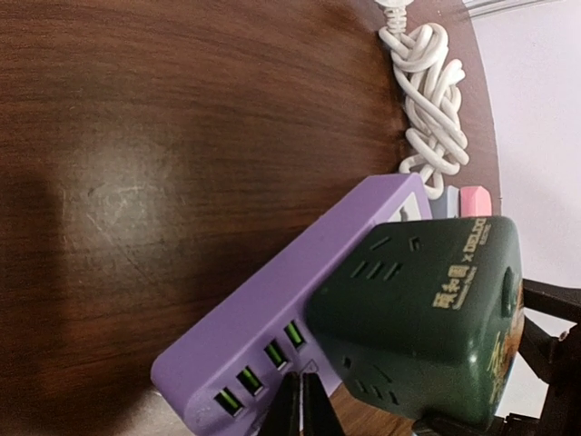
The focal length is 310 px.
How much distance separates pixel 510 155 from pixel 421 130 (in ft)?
1.261

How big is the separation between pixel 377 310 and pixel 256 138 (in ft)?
0.273

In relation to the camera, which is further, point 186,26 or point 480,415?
point 186,26

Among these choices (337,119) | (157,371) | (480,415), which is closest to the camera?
(480,415)

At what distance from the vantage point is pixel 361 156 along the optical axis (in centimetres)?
17.1

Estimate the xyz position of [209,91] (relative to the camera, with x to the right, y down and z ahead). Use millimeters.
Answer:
(-34, -52, 107)

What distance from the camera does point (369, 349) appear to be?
7.7 centimetres

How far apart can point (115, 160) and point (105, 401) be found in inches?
3.26

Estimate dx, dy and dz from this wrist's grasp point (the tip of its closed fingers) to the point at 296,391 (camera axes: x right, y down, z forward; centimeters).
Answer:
(-0.2, -0.4, -1.2)

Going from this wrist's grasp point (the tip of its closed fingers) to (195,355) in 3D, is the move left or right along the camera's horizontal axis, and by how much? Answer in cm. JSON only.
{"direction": "left", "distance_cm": 3.4}

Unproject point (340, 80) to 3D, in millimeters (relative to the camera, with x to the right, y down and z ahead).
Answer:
(24, -83, 159)

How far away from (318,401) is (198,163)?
8.8 cm

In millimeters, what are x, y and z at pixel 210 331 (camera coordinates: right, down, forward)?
(-30, 36, 97)

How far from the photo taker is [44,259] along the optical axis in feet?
0.230

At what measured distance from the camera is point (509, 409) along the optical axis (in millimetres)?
516

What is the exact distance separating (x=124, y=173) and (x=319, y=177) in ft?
0.295

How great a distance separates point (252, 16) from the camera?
0.118 meters

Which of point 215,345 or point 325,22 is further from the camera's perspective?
point 325,22

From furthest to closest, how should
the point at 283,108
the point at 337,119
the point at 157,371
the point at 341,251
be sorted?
the point at 337,119 > the point at 283,108 > the point at 341,251 > the point at 157,371

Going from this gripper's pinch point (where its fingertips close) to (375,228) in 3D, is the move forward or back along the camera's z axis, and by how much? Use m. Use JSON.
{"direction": "forward", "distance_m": 0.024}

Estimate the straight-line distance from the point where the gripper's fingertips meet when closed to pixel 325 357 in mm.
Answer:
13

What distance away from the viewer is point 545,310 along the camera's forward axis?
0.298ft

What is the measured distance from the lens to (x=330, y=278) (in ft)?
0.331

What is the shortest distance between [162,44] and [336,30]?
0.111 meters

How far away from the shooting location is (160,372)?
0.280 feet

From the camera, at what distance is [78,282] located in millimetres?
77

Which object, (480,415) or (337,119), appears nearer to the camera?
(480,415)
